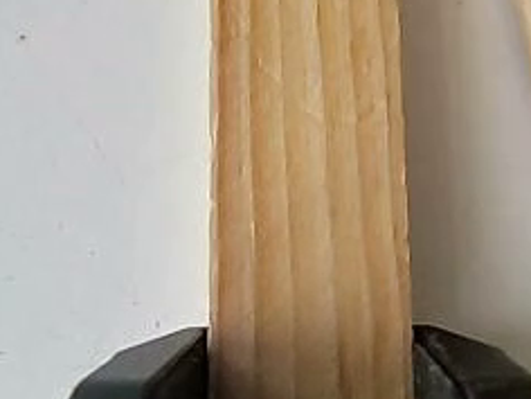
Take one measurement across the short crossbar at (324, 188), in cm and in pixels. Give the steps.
Real size: about 2.7 cm
Endpoints: (212, 188), (403, 188)
Size in pixels = 403 - 212 = 191 px
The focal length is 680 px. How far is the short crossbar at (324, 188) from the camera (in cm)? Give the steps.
Distance from the camera = focal length * real size / size in pixels = 680 * 2.7 / 191 = 9.6 cm
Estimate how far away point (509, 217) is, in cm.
11.8
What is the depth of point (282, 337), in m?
0.09
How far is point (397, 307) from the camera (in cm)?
9.3
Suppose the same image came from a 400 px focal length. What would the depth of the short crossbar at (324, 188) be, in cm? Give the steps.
Distance from the camera = focal length * real size / size in pixels = 400 * 2.7 / 191 = 5.7 cm
